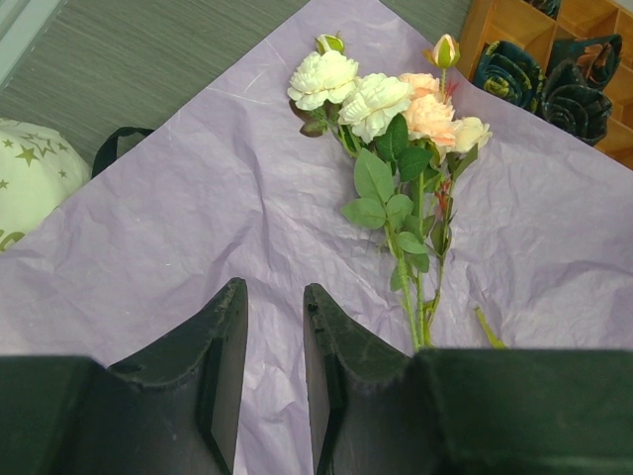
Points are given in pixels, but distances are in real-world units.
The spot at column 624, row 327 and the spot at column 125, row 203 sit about 44.5 cm from each other.
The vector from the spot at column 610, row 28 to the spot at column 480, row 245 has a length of 36.2 cm.
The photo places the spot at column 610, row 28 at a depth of 58.1 cm.
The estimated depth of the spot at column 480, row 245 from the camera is 46.9 cm.
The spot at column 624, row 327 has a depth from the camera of 40.5 cm.
